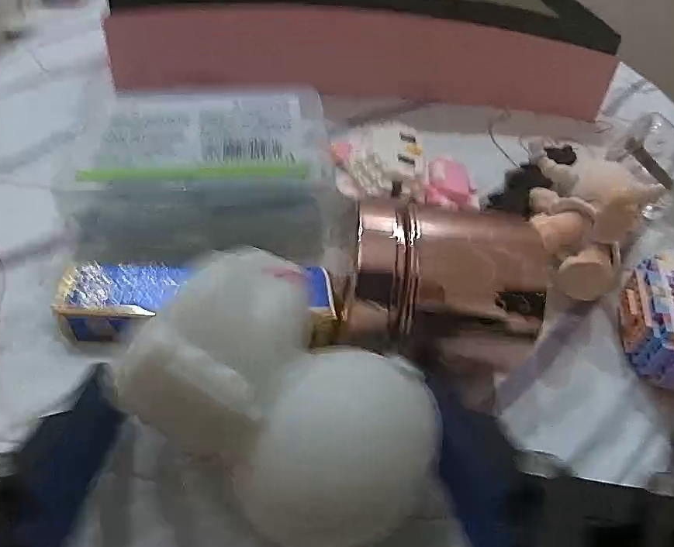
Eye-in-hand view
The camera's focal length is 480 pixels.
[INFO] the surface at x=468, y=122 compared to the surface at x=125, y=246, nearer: the surface at x=125, y=246
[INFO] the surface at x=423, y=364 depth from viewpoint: 11.4 centimetres
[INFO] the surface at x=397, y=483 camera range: 8.3 centimetres
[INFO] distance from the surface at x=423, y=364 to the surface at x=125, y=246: 9.5 centimetres
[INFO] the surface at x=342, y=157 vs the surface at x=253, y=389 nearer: the surface at x=253, y=389
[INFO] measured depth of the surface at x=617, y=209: 12.3 centimetres
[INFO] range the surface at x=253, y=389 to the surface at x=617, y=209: 11.3 centimetres
